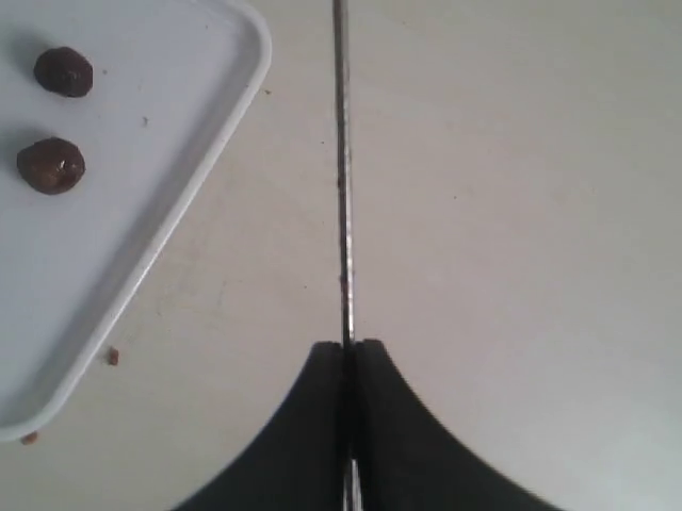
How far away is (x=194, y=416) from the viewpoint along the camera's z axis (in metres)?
0.278

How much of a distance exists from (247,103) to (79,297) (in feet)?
0.443

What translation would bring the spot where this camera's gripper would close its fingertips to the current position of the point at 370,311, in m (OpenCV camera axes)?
(0.017, 0.012, 0.188)

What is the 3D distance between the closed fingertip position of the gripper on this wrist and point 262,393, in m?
0.182

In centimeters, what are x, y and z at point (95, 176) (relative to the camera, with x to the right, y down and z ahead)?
(-12.7, -3.0, 27.6)

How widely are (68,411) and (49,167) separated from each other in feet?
0.395

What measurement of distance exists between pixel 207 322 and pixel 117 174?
0.301ft

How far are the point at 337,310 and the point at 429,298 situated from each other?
5.8 cm

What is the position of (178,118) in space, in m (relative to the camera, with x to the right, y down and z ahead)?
(-0.088, -0.063, 0.290)

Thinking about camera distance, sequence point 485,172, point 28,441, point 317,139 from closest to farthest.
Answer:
point 28,441 < point 317,139 < point 485,172

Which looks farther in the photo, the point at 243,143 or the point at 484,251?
the point at 484,251

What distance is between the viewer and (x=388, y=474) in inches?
2.68

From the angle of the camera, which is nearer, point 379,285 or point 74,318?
point 74,318

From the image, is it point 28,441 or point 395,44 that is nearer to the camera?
point 28,441

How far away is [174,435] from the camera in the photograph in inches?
10.82

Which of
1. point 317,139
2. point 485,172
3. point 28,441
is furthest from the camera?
point 485,172

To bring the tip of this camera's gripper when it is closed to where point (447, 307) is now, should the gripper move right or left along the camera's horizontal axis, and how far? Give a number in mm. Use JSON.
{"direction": "right", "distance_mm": 64}

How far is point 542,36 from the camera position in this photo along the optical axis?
35.7 cm

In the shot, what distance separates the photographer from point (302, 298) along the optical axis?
29.9 cm

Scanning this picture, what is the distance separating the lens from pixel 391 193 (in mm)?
319

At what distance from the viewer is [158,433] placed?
27.3cm

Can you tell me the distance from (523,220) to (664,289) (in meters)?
0.113

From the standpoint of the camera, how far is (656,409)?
0.348 meters

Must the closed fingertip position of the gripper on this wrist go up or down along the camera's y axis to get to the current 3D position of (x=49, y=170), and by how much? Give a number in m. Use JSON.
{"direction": "up", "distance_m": 0.064}

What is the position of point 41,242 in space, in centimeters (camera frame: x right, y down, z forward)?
(-15.0, 0.4, 26.7)

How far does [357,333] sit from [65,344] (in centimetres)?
15.3

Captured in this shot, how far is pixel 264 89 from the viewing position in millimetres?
305
